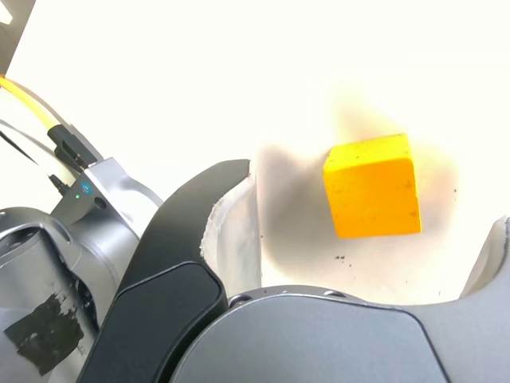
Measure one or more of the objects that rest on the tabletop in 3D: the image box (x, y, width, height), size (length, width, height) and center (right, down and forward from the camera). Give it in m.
- yellow cube: [324, 134, 97, 104], [0.040, 0.039, 0.040], [0.062, -0.005, 0.165] m

